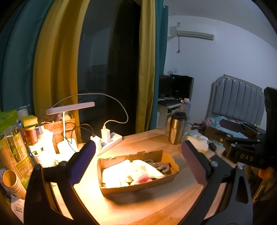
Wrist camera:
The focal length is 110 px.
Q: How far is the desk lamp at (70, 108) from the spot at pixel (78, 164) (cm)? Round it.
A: Somewhere around 21 cm.
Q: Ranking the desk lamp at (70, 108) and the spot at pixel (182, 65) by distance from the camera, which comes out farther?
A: The spot at pixel (182, 65), it's more distant.
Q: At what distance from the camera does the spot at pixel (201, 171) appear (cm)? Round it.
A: Depth: 6 cm.
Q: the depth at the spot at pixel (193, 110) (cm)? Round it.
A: I'd say 202 cm.
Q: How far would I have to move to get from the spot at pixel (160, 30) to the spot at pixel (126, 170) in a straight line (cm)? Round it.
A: I'd say 187 cm.
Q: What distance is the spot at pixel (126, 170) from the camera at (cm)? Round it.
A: About 31 cm from the camera.
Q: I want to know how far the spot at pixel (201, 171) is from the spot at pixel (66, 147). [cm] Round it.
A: I get 46 cm.
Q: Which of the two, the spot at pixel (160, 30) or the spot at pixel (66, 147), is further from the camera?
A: The spot at pixel (160, 30).
